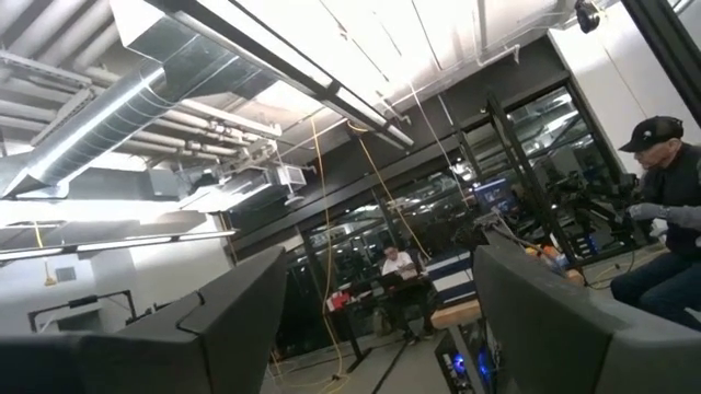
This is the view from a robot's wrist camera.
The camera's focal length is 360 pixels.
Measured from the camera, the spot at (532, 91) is 4033 mm away.
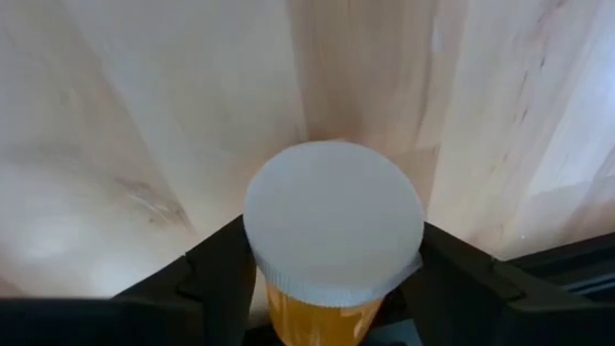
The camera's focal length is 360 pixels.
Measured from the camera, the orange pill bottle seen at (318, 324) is 93 mm away.
